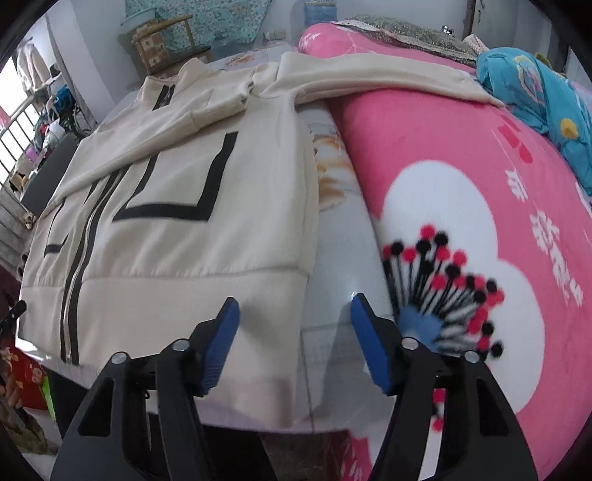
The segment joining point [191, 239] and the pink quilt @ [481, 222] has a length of 22.1 cm.
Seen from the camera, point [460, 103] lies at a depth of 20.8 cm.
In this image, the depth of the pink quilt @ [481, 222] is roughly 12.2 cm.
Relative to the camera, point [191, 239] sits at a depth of 16.8 cm.
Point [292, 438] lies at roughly 9.3 cm from the camera.
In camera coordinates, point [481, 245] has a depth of 11.5 cm.
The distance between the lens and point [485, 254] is 11.2 cm.
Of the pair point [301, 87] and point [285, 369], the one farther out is point [301, 87].
